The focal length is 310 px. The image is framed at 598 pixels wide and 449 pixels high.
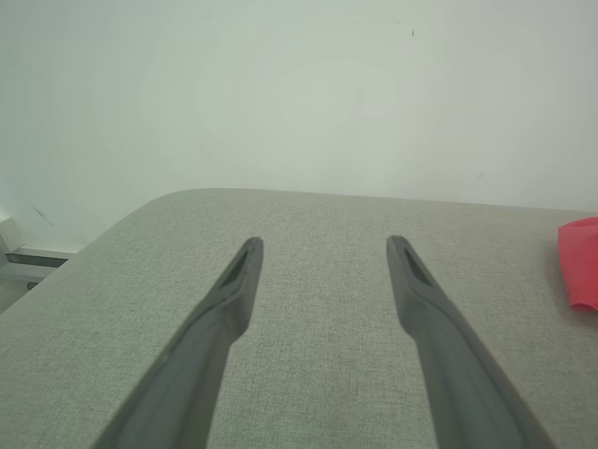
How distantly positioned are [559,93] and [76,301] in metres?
0.80

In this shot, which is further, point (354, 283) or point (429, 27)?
point (429, 27)

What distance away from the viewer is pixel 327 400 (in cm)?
19.8

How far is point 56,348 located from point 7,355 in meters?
0.04

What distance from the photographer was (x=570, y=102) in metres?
0.53

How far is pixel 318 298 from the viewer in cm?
27.2

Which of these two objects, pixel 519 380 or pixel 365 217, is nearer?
pixel 519 380

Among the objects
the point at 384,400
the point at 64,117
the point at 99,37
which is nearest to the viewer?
the point at 384,400

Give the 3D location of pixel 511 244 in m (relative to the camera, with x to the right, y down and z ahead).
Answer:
(0.252, 0.023, 0.340)

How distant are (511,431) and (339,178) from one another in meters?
0.63

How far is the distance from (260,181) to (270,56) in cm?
24.4

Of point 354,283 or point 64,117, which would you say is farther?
point 64,117

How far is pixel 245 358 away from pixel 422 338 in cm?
17.9

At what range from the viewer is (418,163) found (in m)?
0.62

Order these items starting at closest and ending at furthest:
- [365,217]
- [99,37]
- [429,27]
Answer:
[365,217] → [429,27] → [99,37]

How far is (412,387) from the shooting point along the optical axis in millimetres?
200

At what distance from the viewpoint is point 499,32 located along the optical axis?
50.4 centimetres

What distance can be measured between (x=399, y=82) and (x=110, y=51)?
0.56 m

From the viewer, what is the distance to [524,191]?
2.016 ft

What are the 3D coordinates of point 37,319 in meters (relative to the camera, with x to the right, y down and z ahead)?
(-0.237, 0.086, 0.280)

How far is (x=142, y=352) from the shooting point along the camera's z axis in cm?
23.6

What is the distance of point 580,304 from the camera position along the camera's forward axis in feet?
0.75

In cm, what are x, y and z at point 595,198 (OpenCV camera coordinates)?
(63.9, -5.8, 59.5)
